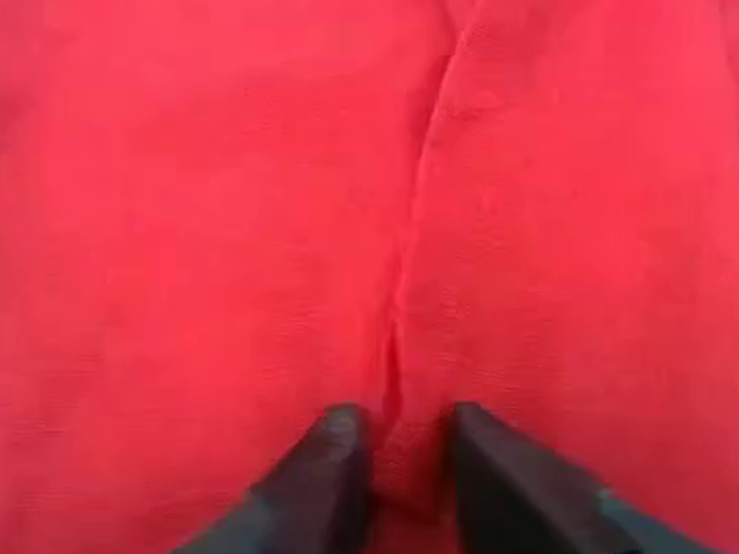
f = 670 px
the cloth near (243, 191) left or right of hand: left
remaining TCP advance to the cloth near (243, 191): 0.03 metres
